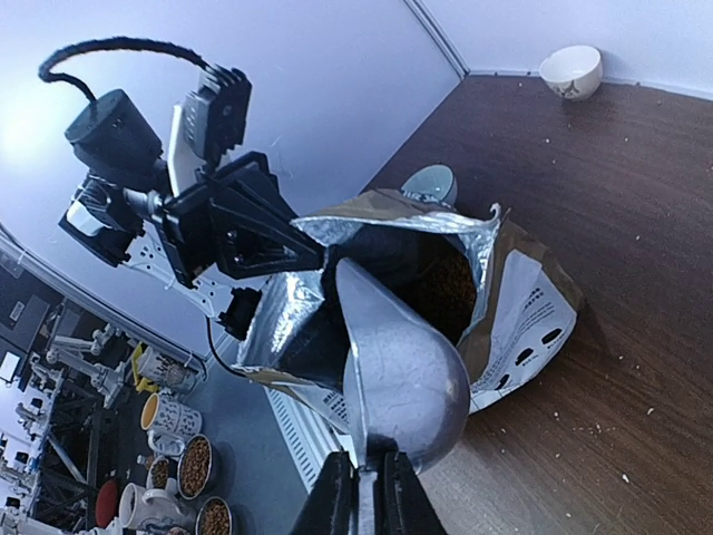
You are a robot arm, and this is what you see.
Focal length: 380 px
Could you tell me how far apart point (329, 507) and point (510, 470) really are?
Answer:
Approx. 0.356m
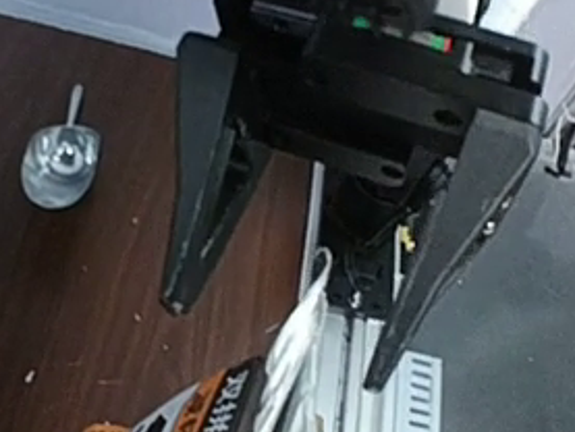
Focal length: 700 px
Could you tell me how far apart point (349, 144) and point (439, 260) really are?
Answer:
Approx. 0.062m
